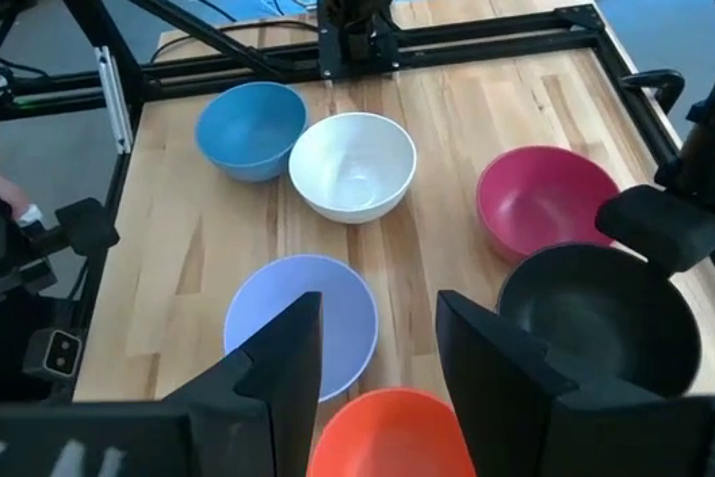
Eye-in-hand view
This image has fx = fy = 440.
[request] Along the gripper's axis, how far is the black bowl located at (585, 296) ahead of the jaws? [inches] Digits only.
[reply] 10.2
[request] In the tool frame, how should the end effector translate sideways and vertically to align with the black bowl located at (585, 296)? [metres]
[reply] 0.212 right, then 0.137 down
